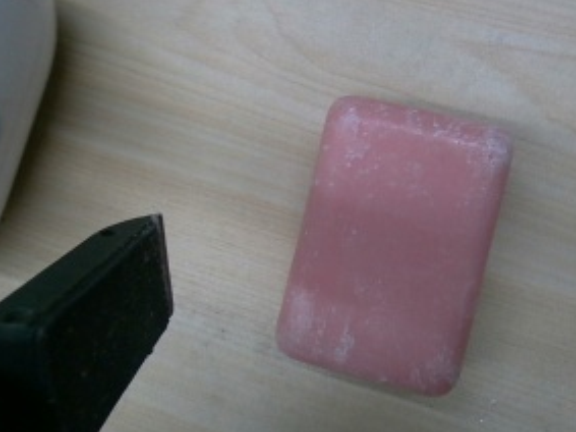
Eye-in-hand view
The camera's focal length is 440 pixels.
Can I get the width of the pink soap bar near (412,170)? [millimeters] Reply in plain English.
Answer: The physical width of the pink soap bar near (412,170) comes out to 51 mm.
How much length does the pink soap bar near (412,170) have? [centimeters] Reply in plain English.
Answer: The physical length of the pink soap bar near (412,170) comes to roughly 7.5 cm.
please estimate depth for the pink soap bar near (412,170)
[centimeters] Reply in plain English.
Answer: From the lens, the pink soap bar near (412,170) is about 12.0 cm away.
